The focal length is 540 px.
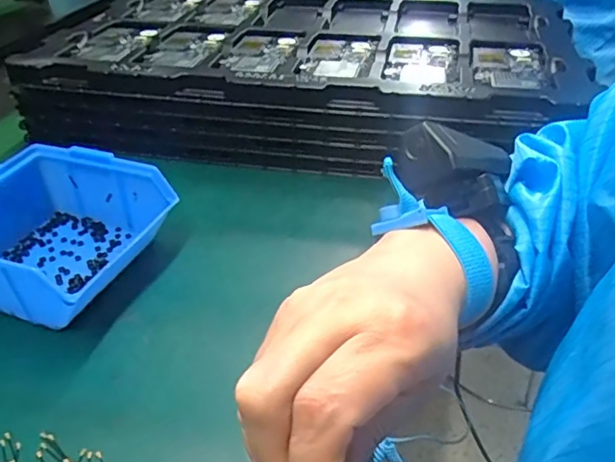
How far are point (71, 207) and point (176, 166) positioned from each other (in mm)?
115

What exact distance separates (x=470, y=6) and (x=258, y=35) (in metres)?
0.270

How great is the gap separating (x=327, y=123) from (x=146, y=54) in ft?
0.698

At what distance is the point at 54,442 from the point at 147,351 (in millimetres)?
74

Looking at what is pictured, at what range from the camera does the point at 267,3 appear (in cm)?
69.7

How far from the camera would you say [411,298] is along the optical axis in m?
0.178

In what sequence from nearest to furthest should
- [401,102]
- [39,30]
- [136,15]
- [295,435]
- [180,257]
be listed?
[295,435] < [180,257] < [401,102] < [136,15] < [39,30]

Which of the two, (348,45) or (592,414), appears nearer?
(592,414)

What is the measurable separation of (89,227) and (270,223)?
0.485 ft

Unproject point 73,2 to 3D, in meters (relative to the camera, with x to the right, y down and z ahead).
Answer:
(-0.507, -0.496, 1.171)

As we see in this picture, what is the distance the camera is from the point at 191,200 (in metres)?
0.488

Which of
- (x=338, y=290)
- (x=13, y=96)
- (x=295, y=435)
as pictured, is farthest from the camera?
(x=13, y=96)

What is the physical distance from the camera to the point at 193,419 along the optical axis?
309 millimetres

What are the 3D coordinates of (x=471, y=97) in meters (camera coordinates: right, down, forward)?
(0.139, -0.113, 0.456)

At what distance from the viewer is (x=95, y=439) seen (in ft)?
0.974

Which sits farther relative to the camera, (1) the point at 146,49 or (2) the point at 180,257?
(1) the point at 146,49

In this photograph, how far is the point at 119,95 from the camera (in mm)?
507

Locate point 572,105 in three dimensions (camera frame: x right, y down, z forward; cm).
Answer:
(21.8, -10.3, 44.1)

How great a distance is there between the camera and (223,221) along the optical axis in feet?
1.517

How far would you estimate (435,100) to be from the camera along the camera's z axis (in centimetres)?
45.4

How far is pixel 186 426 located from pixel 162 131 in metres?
0.310

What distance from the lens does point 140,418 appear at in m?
0.310

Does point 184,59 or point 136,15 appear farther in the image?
point 136,15
